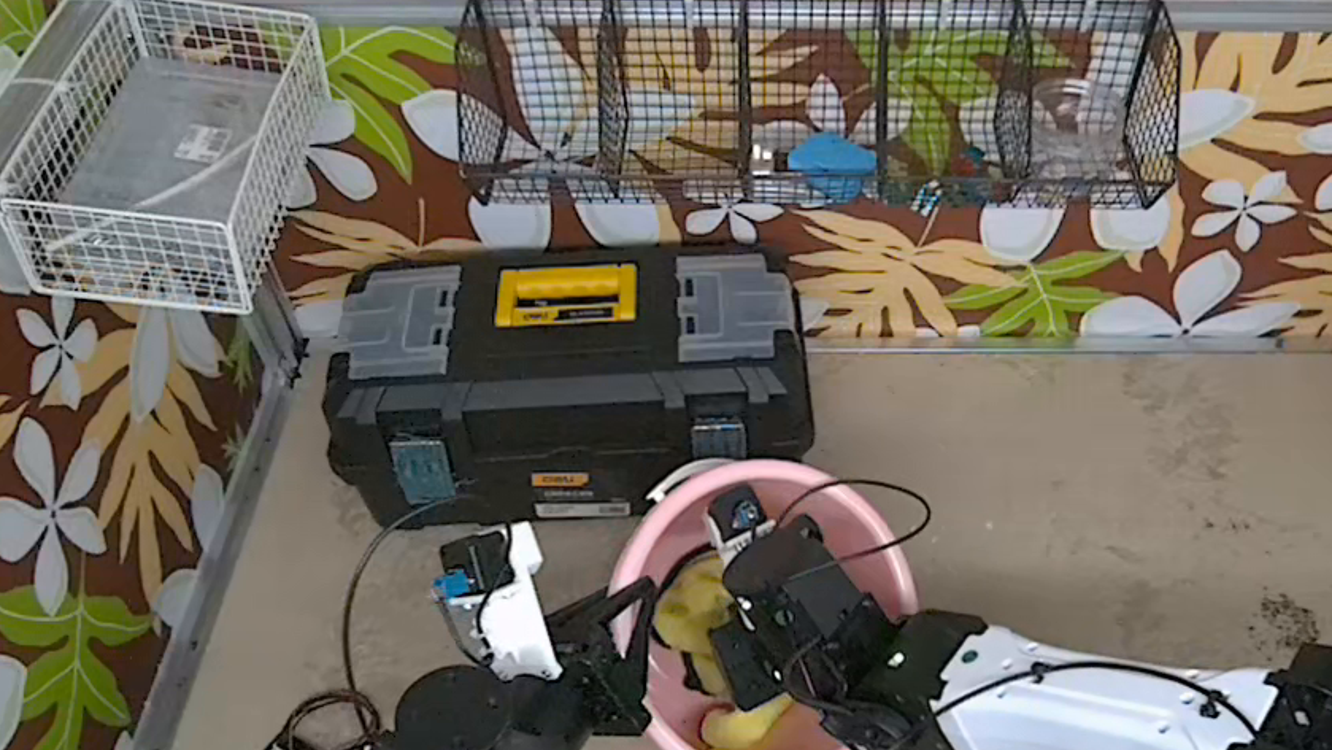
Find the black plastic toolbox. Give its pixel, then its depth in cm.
(538, 378), 96.6 cm
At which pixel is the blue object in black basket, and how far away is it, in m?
(837, 164), 0.963 m
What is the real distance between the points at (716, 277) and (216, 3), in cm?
45.3
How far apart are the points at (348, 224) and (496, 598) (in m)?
0.649
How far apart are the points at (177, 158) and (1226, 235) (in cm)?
94.6
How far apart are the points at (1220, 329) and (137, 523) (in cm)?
108.5
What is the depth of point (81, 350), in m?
0.919
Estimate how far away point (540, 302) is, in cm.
103.8
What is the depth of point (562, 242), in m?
1.166
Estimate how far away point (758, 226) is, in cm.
116.1
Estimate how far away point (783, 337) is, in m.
0.992
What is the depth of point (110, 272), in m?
0.802
